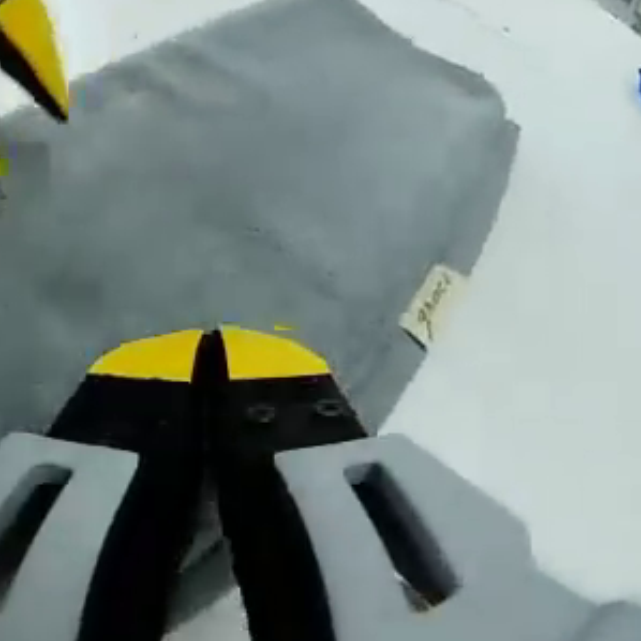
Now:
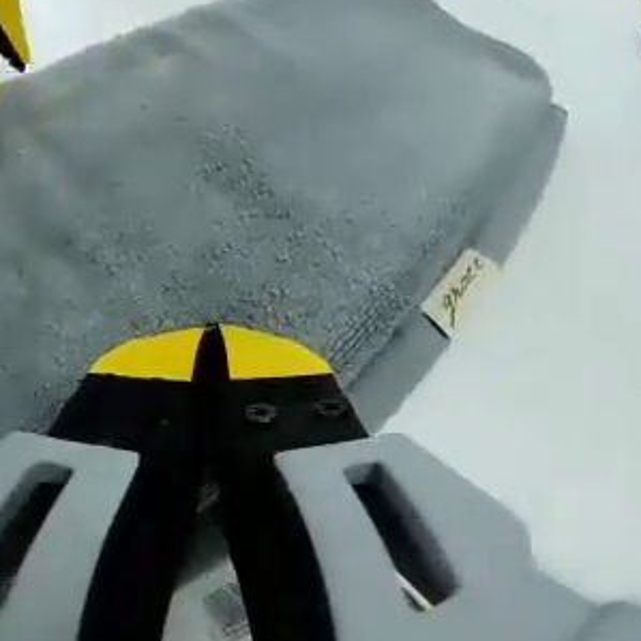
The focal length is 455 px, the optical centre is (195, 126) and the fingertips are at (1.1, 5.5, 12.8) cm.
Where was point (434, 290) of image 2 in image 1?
[408, 305]
